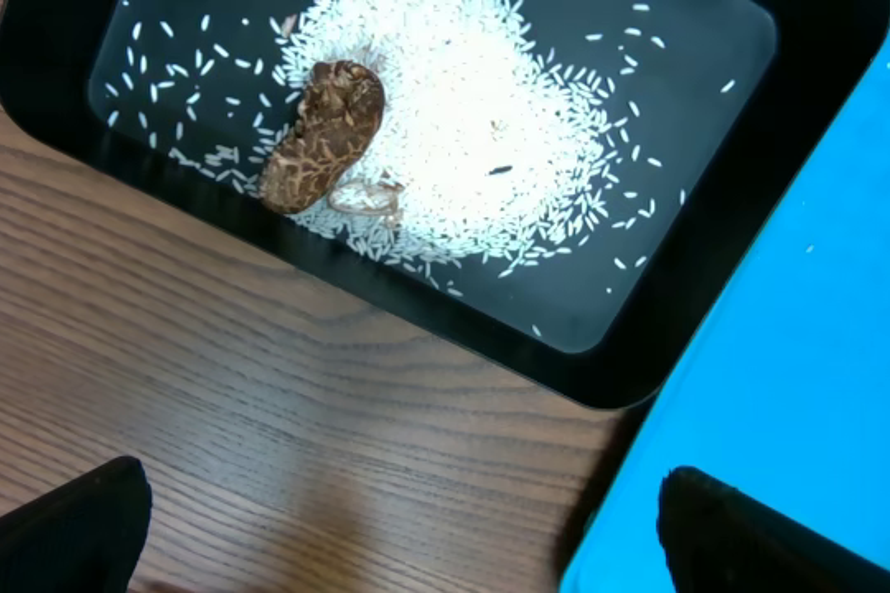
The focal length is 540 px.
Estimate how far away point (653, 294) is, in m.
0.238
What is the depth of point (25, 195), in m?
0.227
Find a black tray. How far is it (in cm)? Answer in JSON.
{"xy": [604, 371], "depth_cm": 24.2}
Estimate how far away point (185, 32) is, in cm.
21.3
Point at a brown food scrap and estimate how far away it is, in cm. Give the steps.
Position in the image: (325, 132)
Endpoints: (289, 212), (361, 64)
Size in pixels = √((361 − 289)² + (212 − 64)²) = 165 px
True size ≈ 6.1 cm
Distance from the camera = focal length × true size ÷ size in pixels = 540 × 6.1 ÷ 165 = 20.0 cm
